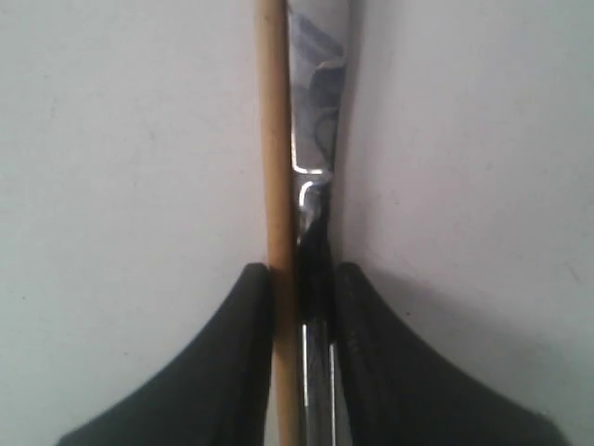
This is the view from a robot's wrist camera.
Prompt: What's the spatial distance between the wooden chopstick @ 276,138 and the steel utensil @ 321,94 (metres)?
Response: Close to 0.015 m.

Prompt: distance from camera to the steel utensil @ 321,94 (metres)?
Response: It's roughly 0.106 m from the lens.

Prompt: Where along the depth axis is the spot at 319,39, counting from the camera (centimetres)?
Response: Roughly 10.4 cm from the viewpoint.

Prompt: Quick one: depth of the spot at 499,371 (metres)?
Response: The depth is 0.123 m.

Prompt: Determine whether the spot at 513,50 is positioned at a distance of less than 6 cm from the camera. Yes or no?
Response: No.

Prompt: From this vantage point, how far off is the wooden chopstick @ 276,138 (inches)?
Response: It's about 4.3 in away.

